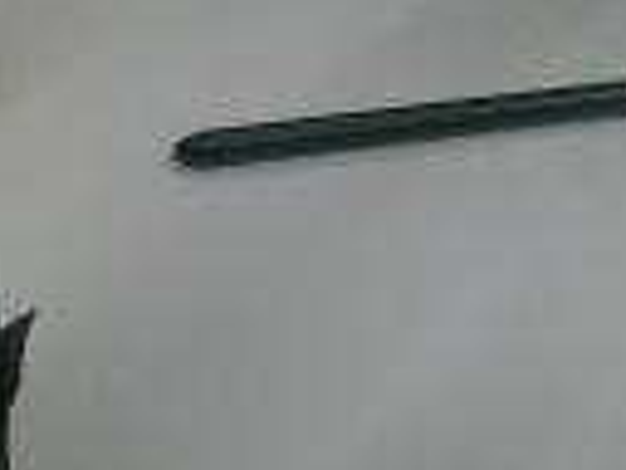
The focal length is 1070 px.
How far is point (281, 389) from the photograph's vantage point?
7.66 inches

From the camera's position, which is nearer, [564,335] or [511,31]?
[564,335]

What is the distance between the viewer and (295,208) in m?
0.22

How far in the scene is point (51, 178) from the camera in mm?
220

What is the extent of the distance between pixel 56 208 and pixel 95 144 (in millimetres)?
18

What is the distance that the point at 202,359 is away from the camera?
0.20 metres

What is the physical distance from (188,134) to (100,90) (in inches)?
0.92

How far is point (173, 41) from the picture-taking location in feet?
0.81

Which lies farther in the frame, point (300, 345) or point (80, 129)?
point (80, 129)

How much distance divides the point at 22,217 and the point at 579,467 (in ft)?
0.39

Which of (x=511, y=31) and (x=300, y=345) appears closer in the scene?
(x=300, y=345)

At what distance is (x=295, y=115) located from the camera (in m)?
0.23

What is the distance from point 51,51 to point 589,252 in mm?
127

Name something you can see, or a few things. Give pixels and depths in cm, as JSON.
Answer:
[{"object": "brush", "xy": [501, 110], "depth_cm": 23.4}]

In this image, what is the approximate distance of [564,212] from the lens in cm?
22.4

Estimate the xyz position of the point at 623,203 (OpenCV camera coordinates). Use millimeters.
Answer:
(66, -7, 227)

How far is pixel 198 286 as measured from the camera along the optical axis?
0.679 feet

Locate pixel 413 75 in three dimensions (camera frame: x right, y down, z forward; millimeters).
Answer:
(23, -36, 245)
